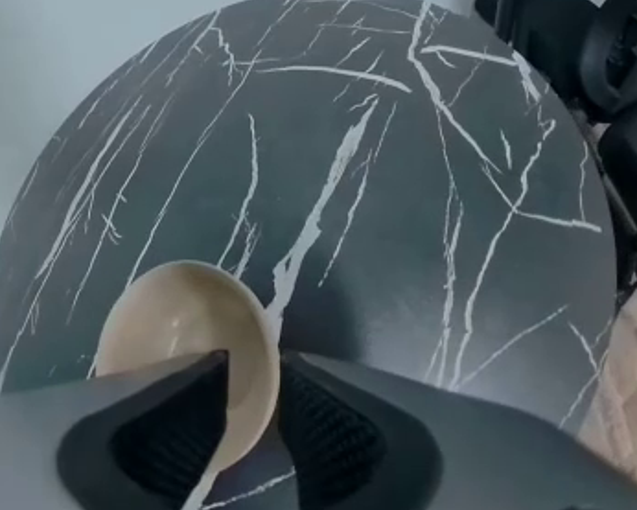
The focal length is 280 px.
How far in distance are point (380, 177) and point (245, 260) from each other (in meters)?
0.124

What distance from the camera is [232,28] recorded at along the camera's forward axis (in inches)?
13.74

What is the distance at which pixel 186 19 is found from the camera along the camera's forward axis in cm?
40.5

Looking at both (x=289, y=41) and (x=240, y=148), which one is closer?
(x=240, y=148)

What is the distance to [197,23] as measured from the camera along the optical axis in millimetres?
387

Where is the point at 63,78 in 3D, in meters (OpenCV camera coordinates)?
(-0.524, -0.369, 0.355)

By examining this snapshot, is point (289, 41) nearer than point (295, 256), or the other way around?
point (295, 256)

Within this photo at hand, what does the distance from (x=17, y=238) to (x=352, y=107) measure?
0.534 metres

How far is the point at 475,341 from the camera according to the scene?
171mm

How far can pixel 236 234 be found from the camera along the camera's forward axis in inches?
8.70

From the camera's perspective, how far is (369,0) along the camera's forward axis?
0.308 m

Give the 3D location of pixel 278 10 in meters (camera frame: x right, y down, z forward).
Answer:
(-0.044, -0.389, 0.343)

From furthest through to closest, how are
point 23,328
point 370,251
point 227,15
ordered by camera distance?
point 227,15, point 23,328, point 370,251

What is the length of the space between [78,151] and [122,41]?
28.2cm

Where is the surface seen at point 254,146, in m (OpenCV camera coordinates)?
(-0.059, -0.105, 0.249)

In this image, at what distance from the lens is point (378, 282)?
192 millimetres

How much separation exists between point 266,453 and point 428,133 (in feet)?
0.885

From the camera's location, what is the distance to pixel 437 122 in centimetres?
22.4

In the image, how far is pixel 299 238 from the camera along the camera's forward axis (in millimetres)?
211

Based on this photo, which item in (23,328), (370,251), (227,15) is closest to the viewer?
(370,251)

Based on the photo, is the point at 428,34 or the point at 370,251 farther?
the point at 428,34

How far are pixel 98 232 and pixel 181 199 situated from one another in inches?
4.68

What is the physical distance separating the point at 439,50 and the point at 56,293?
1.688ft
